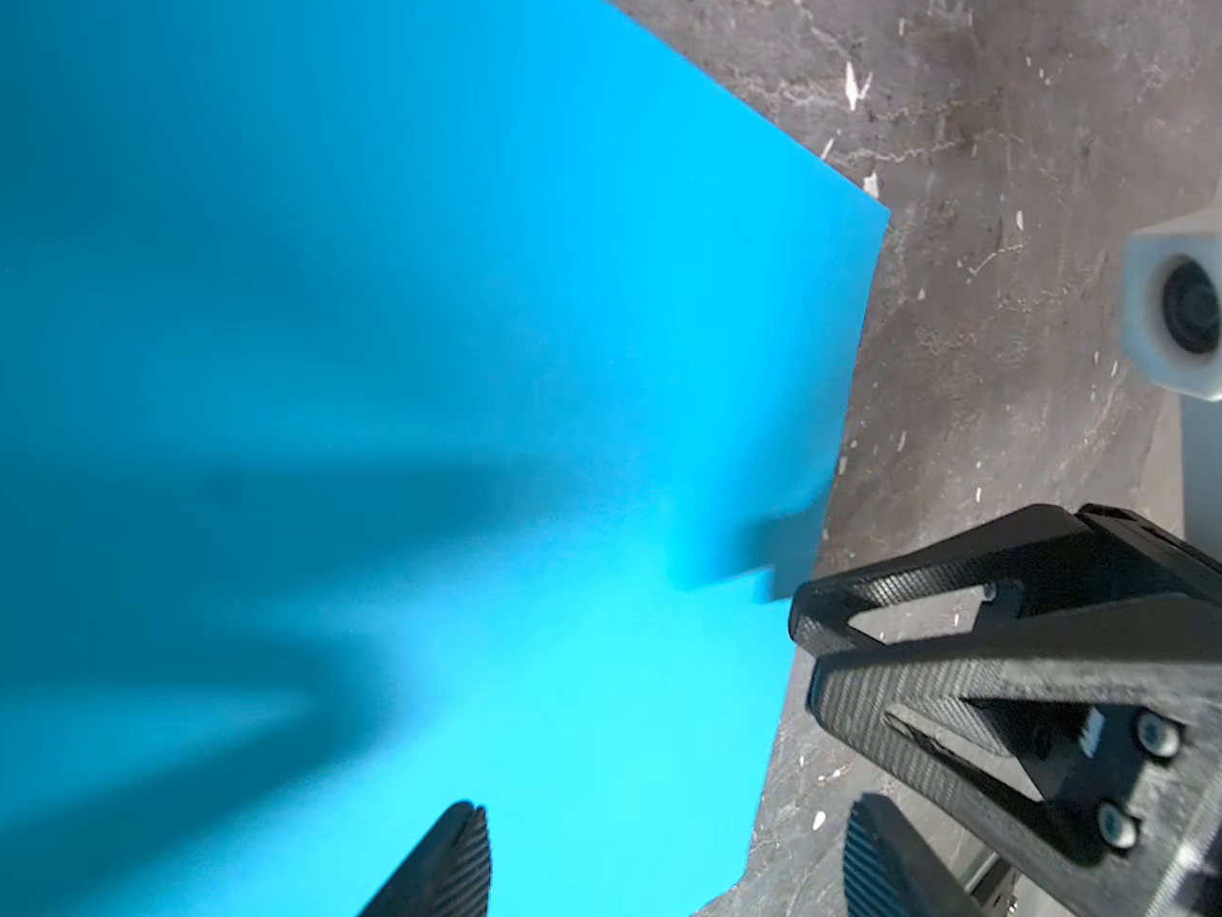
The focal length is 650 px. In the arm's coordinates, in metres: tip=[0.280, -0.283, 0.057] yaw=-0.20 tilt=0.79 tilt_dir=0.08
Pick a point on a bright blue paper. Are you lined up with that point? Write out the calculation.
Bright blue paper: pixel (310, 315)
Spot straight below the gripper: (501, 709)
Gap right in the image ≈ -0.025 m
Gap up in the image ≈ 0.070 m
Image right, in the arm's axes = (cos(yaw), sin(yaw)) = (cos(-0.20), sin(-0.20)) = (0.980, -0.199)
Image up, in the arm's axes = (-sin(yaw), cos(yaw)) = (0.199, 0.980)
Move = gap right × image right + gap up × image up = -0.025 × (0.980, -0.199) + 0.070 × (0.199, 0.980) = (-0.011, 0.074) m
Goal = tip + move = (0.280, -0.283) + (-0.011, 0.074) = (0.269, -0.209) m
Distance to move = √((-0.011)² + 0.074²) = 0.075 m
Lined up (within 0.02 m)? 0.075 ≥ 0.02, so no
